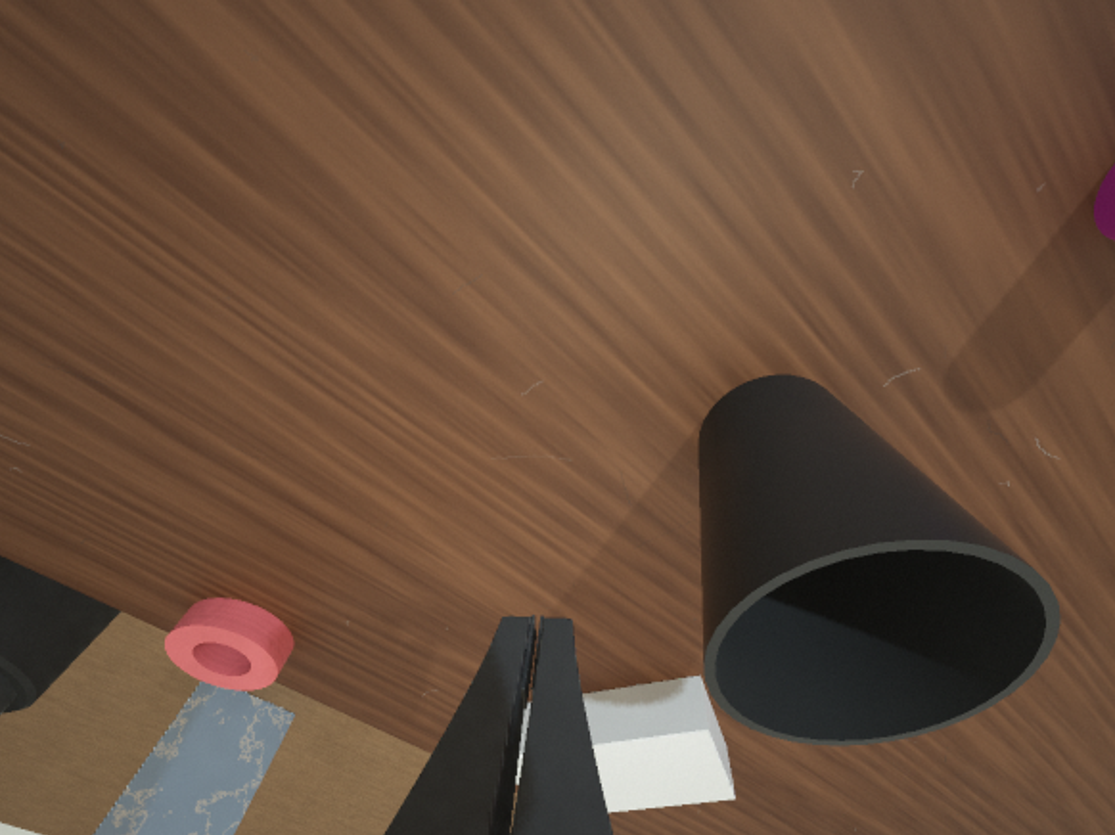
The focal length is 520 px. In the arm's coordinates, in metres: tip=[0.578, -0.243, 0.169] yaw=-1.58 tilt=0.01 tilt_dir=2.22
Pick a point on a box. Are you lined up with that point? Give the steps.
Box: pixel (656, 745)
Going straight down, the gripper lands at: (576, 355)
Offset right in the image: about 0.049 m
Offset up in the image: about -0.227 m
Image right, in the arm's axes = (cos(yaw), sin(yaw)) = (cos(-1.58), sin(-1.58)) = (-0.009, -1.000)
Image up, in the arm's axes = (-sin(yaw), cos(yaw)) = (1.000, -0.009)
Move = offset right * image right + offset up * image up = 0.049 * (-0.009, -1.000) + (-0.227) * (1.000, -0.009) = (-0.227, -0.047) m
New position = tip + move = (0.578, -0.243) + (-0.227, -0.047) = (0.351, -0.290) m
Distance to move = sqrt((-0.227)^2 + (-0.047)^2) = 0.232 m
Lined up (within 0.02 m)? 0.232 >= 0.02, so no
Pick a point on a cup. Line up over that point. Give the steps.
Cup: pixel (853, 615)
Going straight down, the gripper lands at: (576, 355)
Offset right in the image: about 0.102 m
Offset up in the image: about -0.065 m
Image right, in the arm's axes = (cos(yaw), sin(yaw)) = (cos(-1.58), sin(-1.58)) = (-0.009, -1.000)
Image up, in the arm's axes = (-sin(yaw), cos(yaw)) = (1.000, -0.009)
Move = offset right * image right + offset up * image up = 0.102 * (-0.009, -1.000) + (-0.065) * (1.000, -0.009) = (-0.066, -0.101) m
New position = tip + move = (0.578, -0.243) + (-0.066, -0.101) = (0.512, -0.344) m
Distance to move = sqrt((-0.066)^2 + (-0.101)^2) = 0.121 m
Lined up to begin with (within 0.02 m)? 0.121 >= 0.02, so no
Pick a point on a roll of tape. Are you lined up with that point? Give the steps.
Roll of tape: pixel (234, 631)
Going straight down, the gripper lands at: (576, 355)
Offset right in the image: about -0.186 m
Offset up in the image: about -0.160 m
Image right, in the arm's axes = (cos(yaw), sin(yaw)) = (cos(-1.58), sin(-1.58)) = (-0.009, -1.000)
Image up, in the arm's axes = (-sin(yaw), cos(yaw)) = (1.000, -0.009)
Move = offset right * image right + offset up * image up = -0.186 * (-0.009, -1.000) + (-0.160) * (1.000, -0.009) = (-0.158, 0.187) m
New position = tip + move = (0.578, -0.243) + (-0.158, 0.187) = (0.420, -0.056) m
Distance to move = sqrt((-0.158)^2 + 0.187^2) = 0.245 m
Lined up (within 0.02 m)? 0.245 >= 0.02, so no
